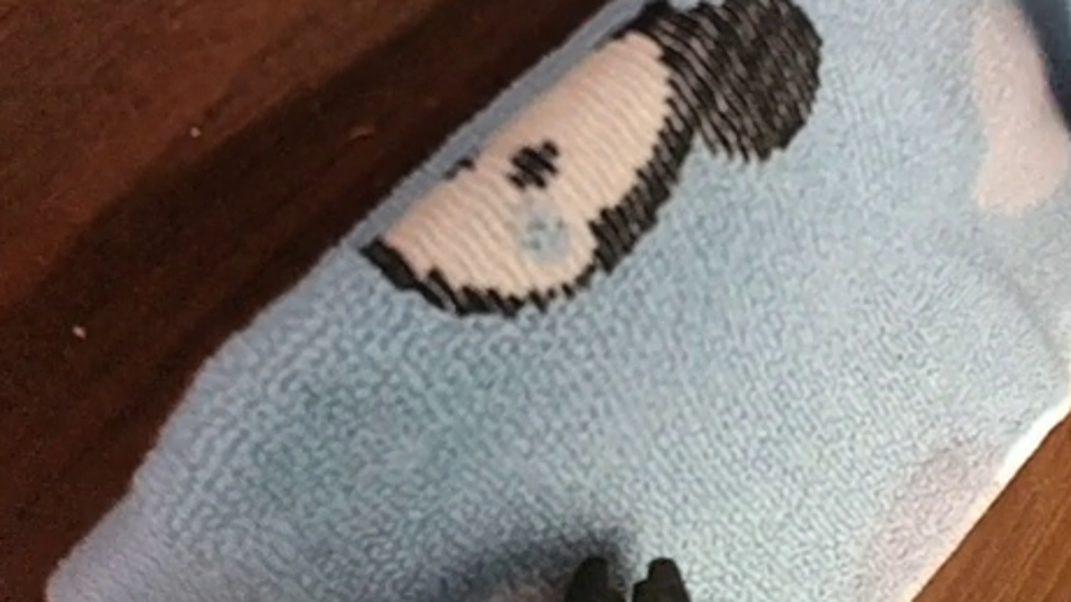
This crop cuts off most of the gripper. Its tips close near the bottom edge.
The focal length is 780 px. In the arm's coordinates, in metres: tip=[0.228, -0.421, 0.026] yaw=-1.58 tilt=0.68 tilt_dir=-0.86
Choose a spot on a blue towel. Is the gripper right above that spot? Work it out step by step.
Blue towel: pixel (735, 305)
Spot straight below the gripper: (569, 544)
Gap right in the image ≈ 0.014 m
Gap up in the image ≈ 0.038 m
Image right, in the arm's axes = (cos(yaw), sin(yaw)) = (cos(-1.58), sin(-1.58)) = (-0.009, -1.000)
Image up, in the arm's axes = (-sin(yaw), cos(yaw)) = (1.000, -0.009)
Move = gap right · image right + gap up · image up = 0.014 · (-0.009, -1.000) + 0.038 · (1.000, -0.009) = (0.038, -0.014) m
New position = tip + move = (0.228, -0.421) + (0.038, -0.014) = (0.266, -0.435) m
Distance to move = √(0.038² + (-0.014)²) = 0.040 m
Lined up (within 0.02 m)? 0.040 ≥ 0.02, so no
